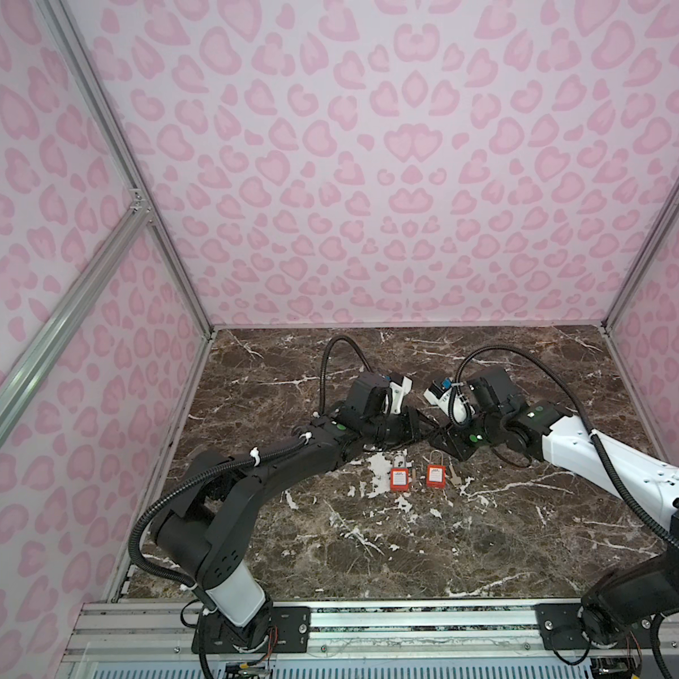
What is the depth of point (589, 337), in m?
1.204
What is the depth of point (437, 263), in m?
1.111
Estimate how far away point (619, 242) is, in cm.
106.8
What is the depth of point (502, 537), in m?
0.852
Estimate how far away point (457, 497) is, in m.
0.907
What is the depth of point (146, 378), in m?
0.991
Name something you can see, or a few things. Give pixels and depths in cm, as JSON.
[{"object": "aluminium base rail", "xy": [433, 632], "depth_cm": 75.9}]
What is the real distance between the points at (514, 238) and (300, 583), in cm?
91.2
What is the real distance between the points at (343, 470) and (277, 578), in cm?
24.6
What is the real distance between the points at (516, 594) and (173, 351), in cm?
98.2
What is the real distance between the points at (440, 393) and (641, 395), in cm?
69.5
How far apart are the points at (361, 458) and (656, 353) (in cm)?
79.4
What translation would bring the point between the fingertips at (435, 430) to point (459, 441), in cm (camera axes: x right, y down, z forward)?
2.8, 0.1, -10.9
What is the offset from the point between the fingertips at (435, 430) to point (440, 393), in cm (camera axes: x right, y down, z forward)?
-0.4, -8.2, -10.2
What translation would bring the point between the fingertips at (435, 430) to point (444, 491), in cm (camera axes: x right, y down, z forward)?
2.5, 14.2, 6.2
